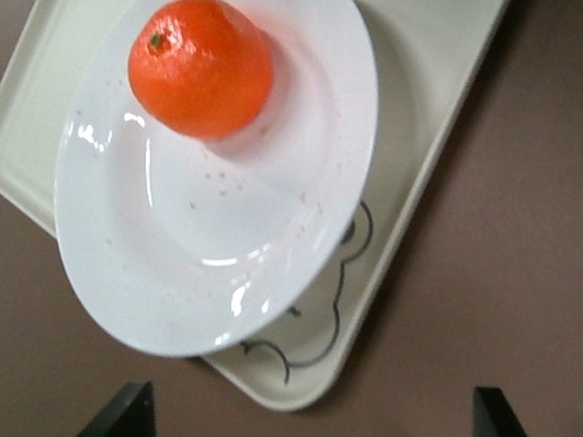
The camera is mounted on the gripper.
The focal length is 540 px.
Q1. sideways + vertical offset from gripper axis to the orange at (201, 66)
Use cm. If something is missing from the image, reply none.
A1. left by 6.1 centimetres, then up by 11.2 centimetres

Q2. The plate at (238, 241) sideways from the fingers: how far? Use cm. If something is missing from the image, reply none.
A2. left by 4.9 centimetres

